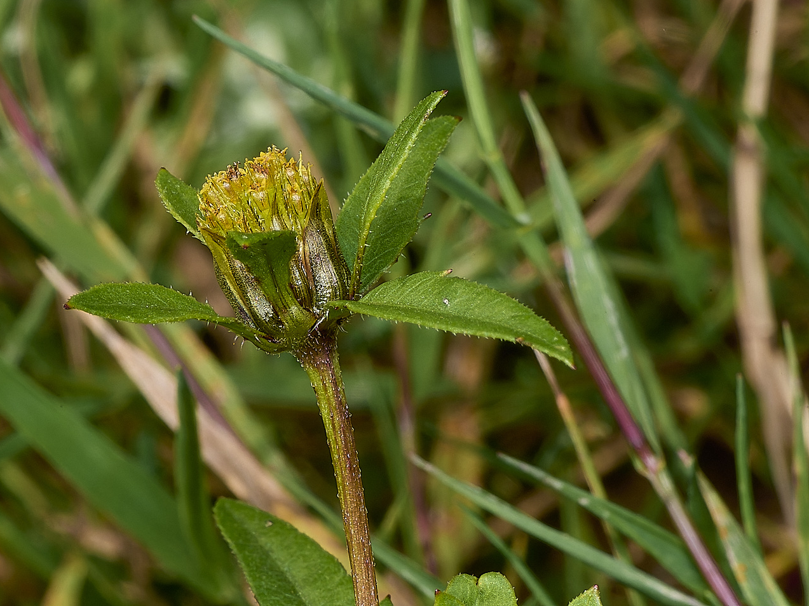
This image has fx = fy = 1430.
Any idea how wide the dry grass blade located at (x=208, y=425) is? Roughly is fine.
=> 4 millimeters.
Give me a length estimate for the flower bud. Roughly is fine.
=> 13 millimeters.
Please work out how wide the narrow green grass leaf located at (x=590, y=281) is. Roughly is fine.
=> 3 millimeters.
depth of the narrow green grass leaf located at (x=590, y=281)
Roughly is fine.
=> 135 millimeters.
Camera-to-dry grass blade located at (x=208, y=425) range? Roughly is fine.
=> 148 millimeters.
